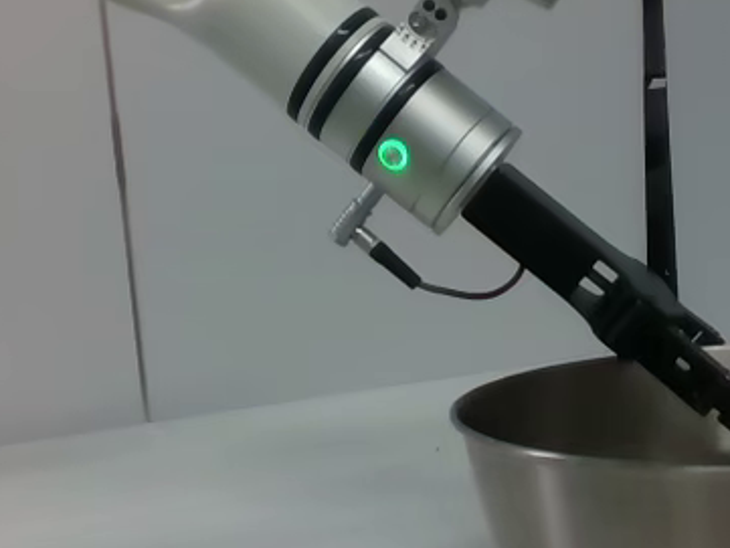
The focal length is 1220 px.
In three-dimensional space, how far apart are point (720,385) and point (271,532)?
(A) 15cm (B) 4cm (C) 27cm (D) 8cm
(C) 27cm
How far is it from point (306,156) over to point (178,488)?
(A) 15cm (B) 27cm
(B) 27cm
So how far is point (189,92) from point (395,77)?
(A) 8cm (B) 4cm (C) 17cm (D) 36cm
(D) 36cm
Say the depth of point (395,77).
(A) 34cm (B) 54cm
(B) 54cm
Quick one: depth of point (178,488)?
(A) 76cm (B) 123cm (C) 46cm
(A) 76cm
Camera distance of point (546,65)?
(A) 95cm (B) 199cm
(A) 95cm
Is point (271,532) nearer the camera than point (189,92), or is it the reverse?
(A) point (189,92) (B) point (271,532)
(B) point (271,532)
